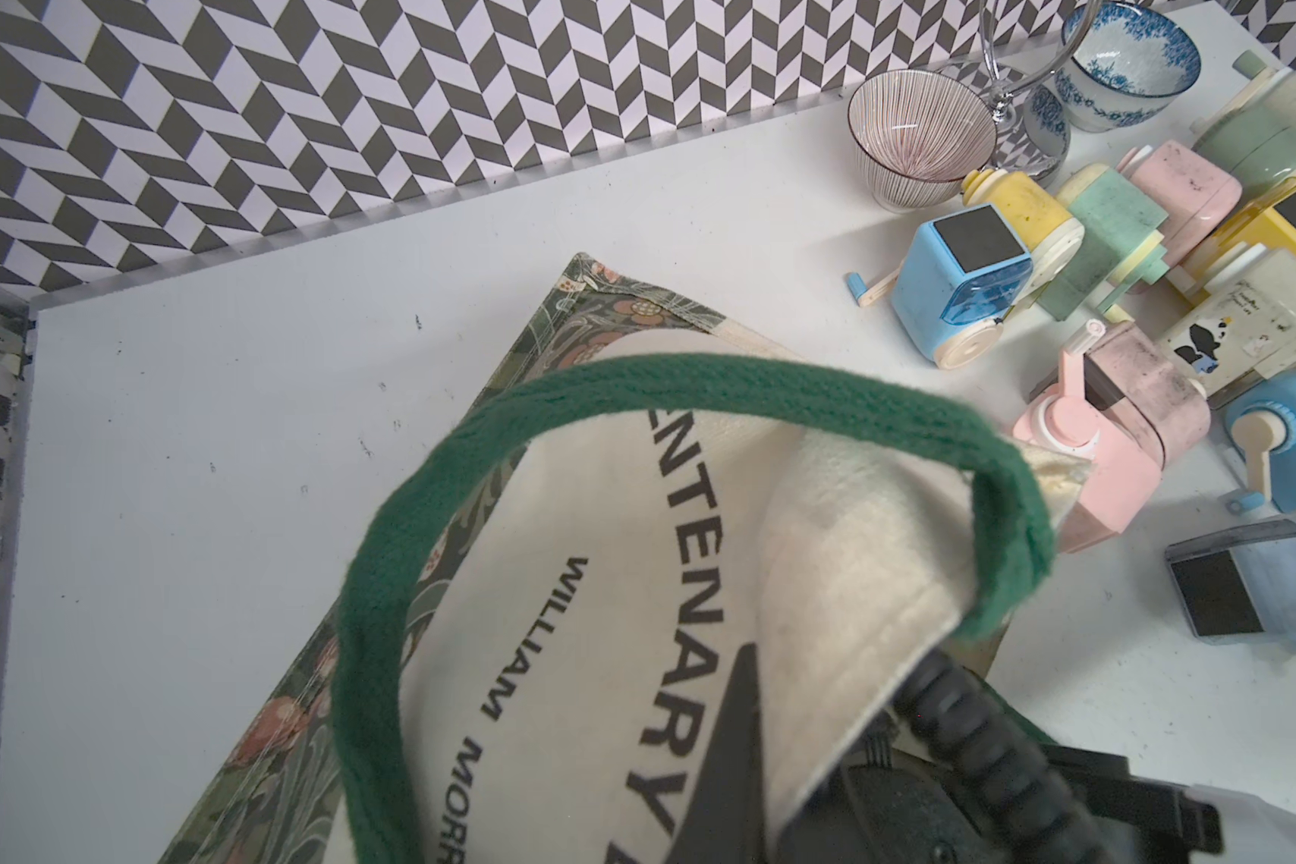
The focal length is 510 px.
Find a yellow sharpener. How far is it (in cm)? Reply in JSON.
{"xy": [1291, 221], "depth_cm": 34.6}
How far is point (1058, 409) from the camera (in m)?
0.31
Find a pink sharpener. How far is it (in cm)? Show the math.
Pixel: (1170, 173)
Opposite edges: (1133, 149), (1211, 231)
Size in the image = sqrt((1211 - 1133)^2 + (231 - 149)^2) = 113 px
Actual size: about 7.9 cm
Distance = focal length * actual size / size in the image = 510 * 7.9 / 113 = 35.7 cm
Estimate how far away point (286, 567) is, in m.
0.31
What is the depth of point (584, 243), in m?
0.44
